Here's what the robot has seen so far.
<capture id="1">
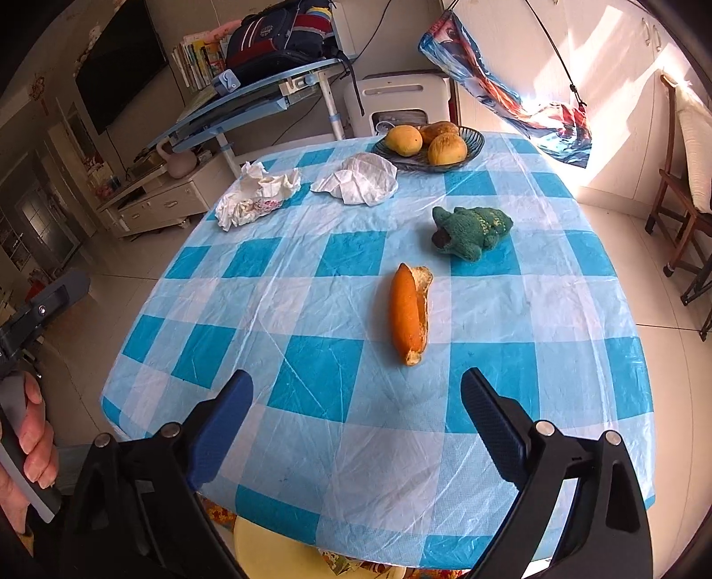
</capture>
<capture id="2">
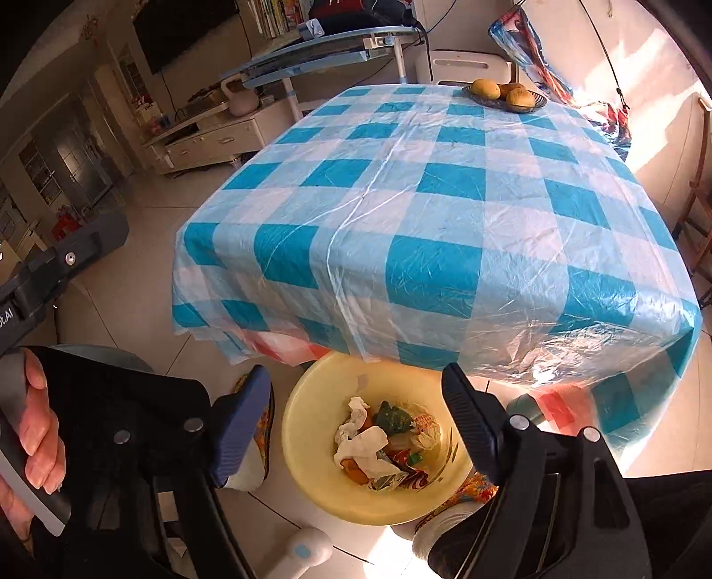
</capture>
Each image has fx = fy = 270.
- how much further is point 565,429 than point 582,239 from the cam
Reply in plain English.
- Along the optical axis, point 565,429 is offset behind point 582,239 by 10.2 centimeters.
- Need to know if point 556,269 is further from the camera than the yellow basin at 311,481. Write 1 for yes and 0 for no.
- 0
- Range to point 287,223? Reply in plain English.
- Point 287,223 appears at a camera distance of 19.7 centimeters.
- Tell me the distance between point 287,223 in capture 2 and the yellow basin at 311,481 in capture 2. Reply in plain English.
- Measured point to point, point 287,223 in capture 2 and the yellow basin at 311,481 in capture 2 are 26.7 centimeters apart.
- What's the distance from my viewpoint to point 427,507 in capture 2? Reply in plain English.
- The scene depth at point 427,507 in capture 2 is 20.7 centimeters.
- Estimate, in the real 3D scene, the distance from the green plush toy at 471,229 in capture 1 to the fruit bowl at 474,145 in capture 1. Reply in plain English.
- The estimated distance from the fruit bowl at 474,145 in capture 1 to the green plush toy at 471,229 in capture 1 is 18.4 centimeters.
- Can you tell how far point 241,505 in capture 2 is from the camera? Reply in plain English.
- Seen from the camera, point 241,505 in capture 2 lies at a depth of 42.0 centimeters.
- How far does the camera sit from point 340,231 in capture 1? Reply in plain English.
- The camera's distance to point 340,231 in capture 1 comes out to 25.6 centimeters.
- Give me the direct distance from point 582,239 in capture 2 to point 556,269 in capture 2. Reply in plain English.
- In the real scene, point 582,239 in capture 2 and point 556,269 in capture 2 are separated by 4.6 centimeters, point to point.
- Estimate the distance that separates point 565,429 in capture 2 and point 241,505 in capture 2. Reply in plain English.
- The distance from point 565,429 in capture 2 to point 241,505 in capture 2 is 60.2 centimeters.
